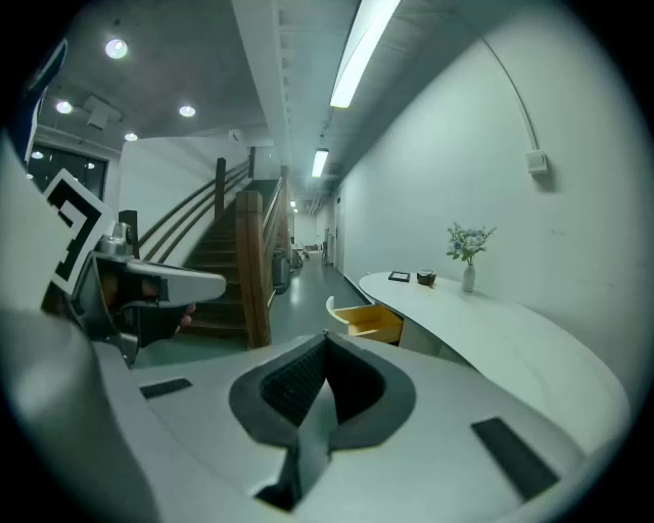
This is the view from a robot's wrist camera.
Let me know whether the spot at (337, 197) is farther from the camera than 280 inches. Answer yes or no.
no
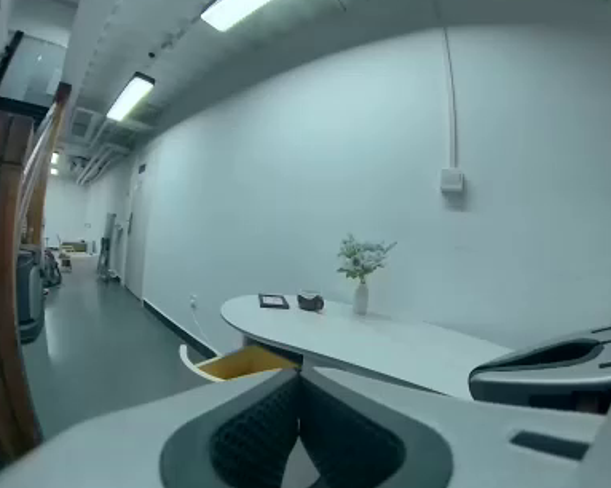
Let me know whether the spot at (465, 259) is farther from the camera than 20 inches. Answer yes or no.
yes
